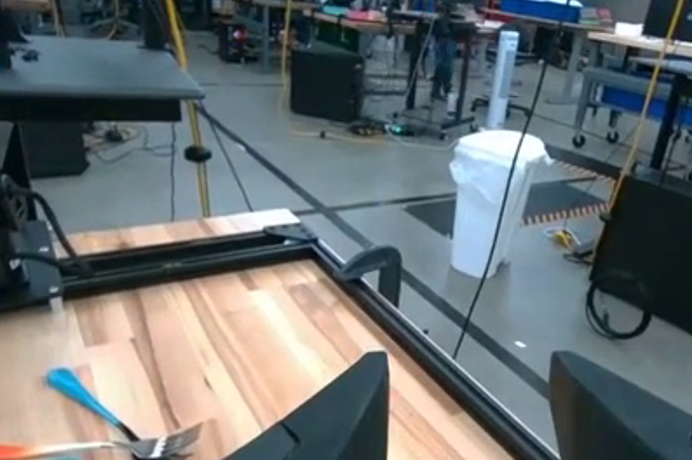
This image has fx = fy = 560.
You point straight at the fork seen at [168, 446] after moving 22 cm left and 24 cm down.
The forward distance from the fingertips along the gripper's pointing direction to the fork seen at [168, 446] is 28 cm.
